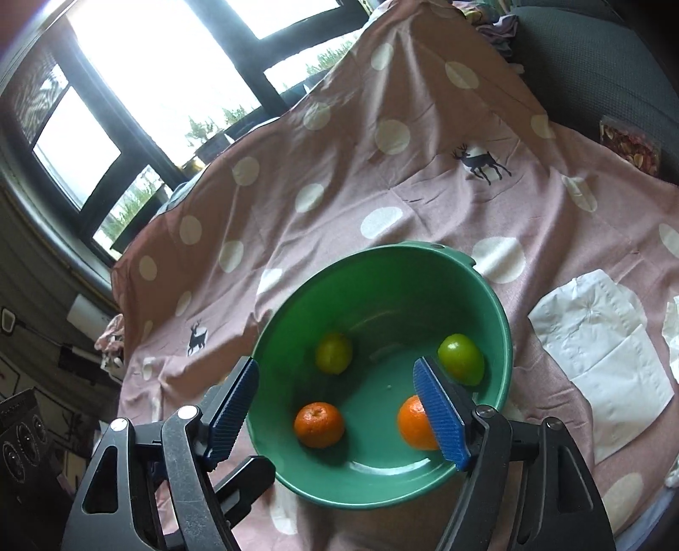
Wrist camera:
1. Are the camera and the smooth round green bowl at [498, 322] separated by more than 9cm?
yep
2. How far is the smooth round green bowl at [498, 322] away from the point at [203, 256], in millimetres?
594mm
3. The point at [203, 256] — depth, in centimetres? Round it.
55cm
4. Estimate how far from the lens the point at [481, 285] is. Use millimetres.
153mm
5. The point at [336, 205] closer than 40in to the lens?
yep
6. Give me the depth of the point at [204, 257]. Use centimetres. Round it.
55cm
